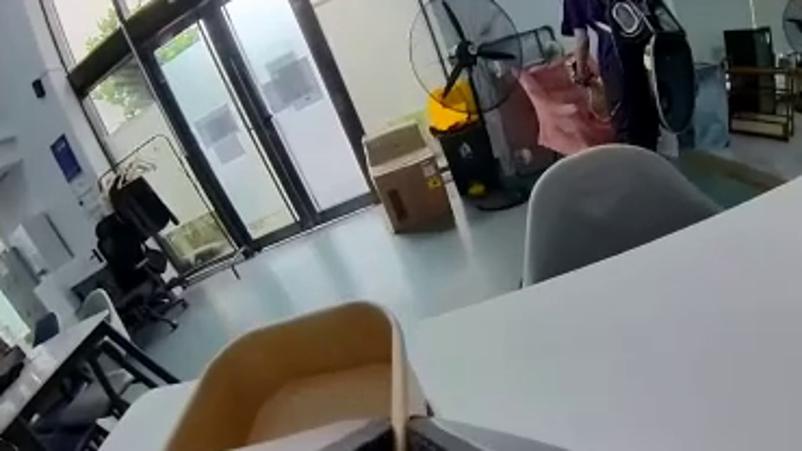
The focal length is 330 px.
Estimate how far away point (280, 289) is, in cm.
243.8
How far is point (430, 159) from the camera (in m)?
2.222
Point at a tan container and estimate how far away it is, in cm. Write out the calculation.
Location: (404, 170)
Opposite edges: (377, 193), (439, 171)
Apparent size = √((439 − 377)² + (193 − 171)²) = 66 px
True size ≈ 46.2 cm
Distance = focal length × true size / apparent size = 330 × 46.2 / 66 = 231.0 cm
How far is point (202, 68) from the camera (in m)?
2.522
